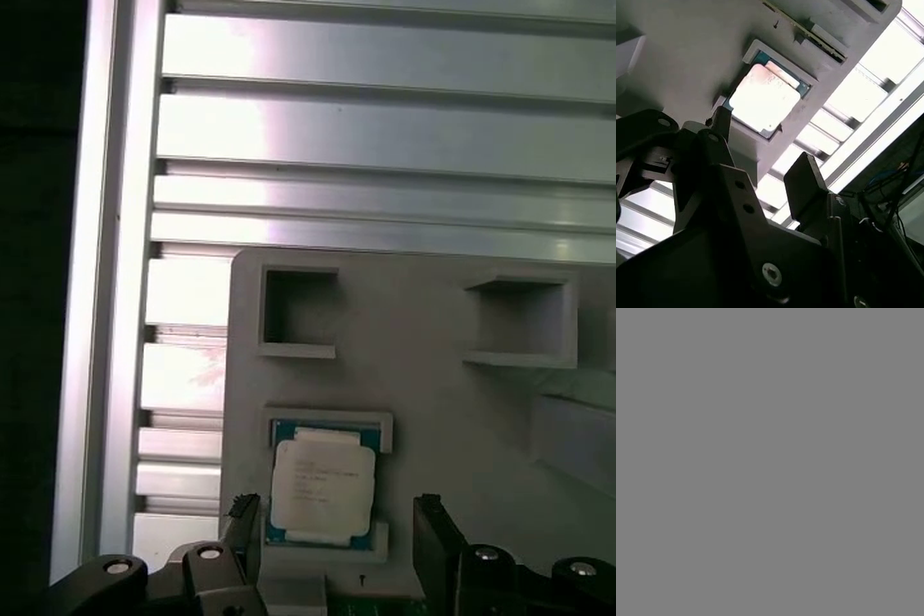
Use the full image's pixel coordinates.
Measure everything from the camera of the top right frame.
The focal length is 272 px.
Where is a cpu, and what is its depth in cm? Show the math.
Location: (765, 99)
Edge pixels: (744, 123), (780, 79)
Apparent size = √((780 - 744)² + (123 - 79)²) = 57 px
Physical size ≈ 4.3 cm
Depth = focal length · physical size / apparent size = 272 · 4.3 / 57 = 20.5 cm
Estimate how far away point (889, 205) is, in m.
1.24
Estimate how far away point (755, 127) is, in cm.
21.6
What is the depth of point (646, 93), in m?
0.22
